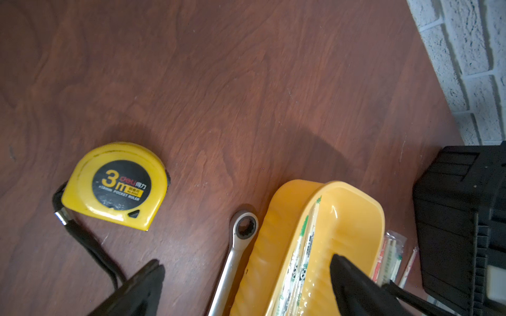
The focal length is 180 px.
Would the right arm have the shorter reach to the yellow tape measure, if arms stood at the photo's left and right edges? No
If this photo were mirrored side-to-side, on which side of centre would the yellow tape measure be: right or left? Right
